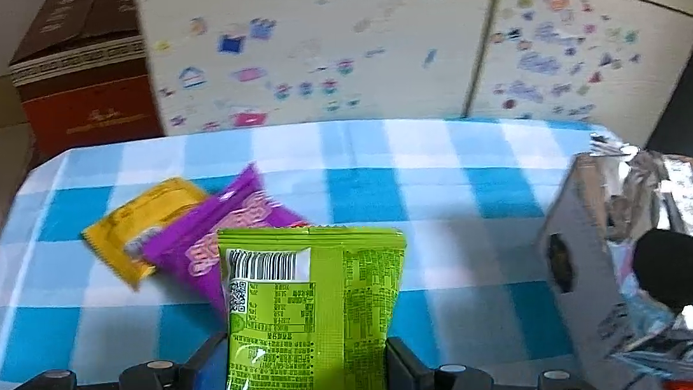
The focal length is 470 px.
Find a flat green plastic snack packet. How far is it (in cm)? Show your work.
Pixel: (312, 327)
Edge pixels: (228, 331), (387, 334)
Size in pixels = sqrt((387 - 228)**2 + (334 - 331)**2) = 159 px
Real size ~ 5.1 cm
Distance = focal length * real size / size in pixels = 470 * 5.1 / 159 = 15.1 cm
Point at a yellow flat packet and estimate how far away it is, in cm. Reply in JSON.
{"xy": [144, 225], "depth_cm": 29.9}
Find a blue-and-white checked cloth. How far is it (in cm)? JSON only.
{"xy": [449, 194], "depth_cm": 33.8}
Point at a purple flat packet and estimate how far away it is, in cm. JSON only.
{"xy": [203, 236], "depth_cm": 27.6}
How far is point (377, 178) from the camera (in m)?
0.35
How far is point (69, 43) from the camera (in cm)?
46.7
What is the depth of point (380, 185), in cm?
34.2
